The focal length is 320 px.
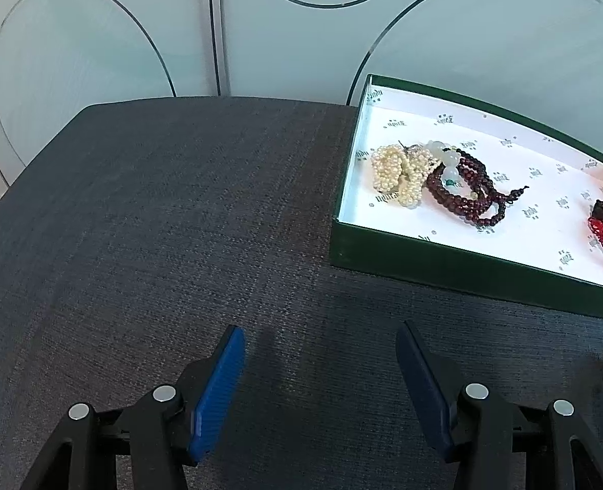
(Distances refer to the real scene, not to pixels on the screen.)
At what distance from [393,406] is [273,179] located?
16.4cm

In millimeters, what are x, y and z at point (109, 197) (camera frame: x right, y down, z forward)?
(-149, -37, 208)

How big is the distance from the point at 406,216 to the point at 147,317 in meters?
0.166

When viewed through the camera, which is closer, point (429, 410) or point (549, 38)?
point (429, 410)

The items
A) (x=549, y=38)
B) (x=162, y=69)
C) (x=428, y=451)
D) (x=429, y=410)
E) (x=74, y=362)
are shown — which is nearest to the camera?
(x=429, y=410)

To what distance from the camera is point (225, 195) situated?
20.7 cm

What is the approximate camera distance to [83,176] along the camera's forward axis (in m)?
0.228

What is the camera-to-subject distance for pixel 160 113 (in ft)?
0.956

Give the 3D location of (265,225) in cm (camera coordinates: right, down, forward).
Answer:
(-2.2, -1.2, 19.0)

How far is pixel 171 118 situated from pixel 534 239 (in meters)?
0.343

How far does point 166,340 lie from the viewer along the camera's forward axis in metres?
0.142

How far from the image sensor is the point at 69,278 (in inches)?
6.37

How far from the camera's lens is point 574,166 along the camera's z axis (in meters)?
0.255

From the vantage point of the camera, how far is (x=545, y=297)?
0.469ft

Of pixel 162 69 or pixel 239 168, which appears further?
pixel 162 69

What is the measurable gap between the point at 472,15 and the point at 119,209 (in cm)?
36.5

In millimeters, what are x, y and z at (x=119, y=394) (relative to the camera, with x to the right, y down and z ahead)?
(-90, 72, 122)

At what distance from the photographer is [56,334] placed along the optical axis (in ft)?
0.450

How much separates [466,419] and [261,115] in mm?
286

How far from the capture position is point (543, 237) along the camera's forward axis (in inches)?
7.40

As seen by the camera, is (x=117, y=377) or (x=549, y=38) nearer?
(x=117, y=377)

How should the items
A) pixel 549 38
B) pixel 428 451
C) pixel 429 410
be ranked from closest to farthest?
1. pixel 429 410
2. pixel 428 451
3. pixel 549 38

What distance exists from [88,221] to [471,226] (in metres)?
0.273
